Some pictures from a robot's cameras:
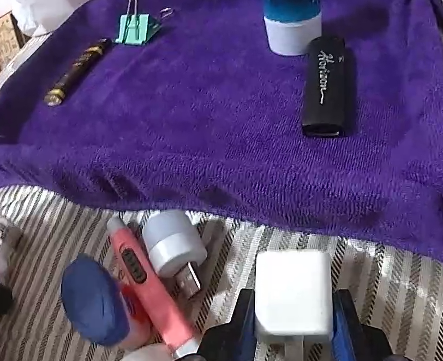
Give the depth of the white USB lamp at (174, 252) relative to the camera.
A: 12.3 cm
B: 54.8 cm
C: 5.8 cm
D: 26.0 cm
A: 12.3 cm
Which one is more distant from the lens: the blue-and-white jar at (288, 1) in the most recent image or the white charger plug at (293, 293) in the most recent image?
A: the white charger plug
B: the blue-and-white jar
B: the blue-and-white jar
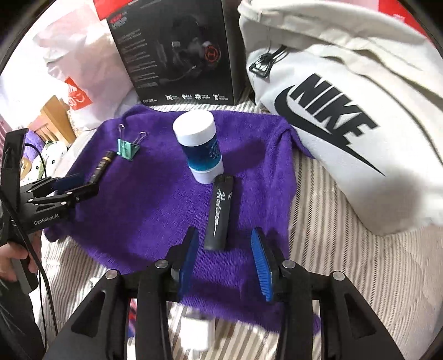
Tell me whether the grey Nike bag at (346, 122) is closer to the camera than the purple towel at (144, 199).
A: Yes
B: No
A: Yes
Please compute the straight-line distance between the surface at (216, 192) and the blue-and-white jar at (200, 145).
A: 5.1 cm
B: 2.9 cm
A: 5.1 cm
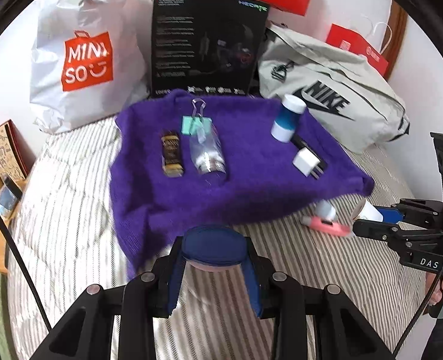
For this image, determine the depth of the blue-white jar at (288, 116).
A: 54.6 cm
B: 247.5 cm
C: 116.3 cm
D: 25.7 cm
D: 25.7 cm
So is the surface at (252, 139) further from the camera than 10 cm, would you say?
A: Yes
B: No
A: Yes
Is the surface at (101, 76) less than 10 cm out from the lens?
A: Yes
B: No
B: No
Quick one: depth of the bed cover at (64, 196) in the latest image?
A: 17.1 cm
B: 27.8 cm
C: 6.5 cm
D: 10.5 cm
A: 17.1 cm
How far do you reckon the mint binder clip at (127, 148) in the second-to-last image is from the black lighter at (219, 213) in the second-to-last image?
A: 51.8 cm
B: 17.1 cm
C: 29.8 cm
B: 17.1 cm
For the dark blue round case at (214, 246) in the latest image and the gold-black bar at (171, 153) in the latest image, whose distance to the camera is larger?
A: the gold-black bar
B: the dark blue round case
A: the gold-black bar
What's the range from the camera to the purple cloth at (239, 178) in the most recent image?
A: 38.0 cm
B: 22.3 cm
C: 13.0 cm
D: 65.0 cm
B: 22.3 cm
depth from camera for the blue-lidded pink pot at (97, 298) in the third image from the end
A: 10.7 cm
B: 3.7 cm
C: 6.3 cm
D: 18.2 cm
A: 10.7 cm
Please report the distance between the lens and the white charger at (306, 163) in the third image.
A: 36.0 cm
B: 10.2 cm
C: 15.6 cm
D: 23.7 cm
D: 23.7 cm
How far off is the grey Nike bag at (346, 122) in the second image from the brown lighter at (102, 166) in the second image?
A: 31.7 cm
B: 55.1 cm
A: 31.7 cm
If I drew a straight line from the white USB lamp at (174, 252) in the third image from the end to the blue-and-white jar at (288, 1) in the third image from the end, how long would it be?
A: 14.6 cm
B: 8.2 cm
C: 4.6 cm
A: 14.6 cm
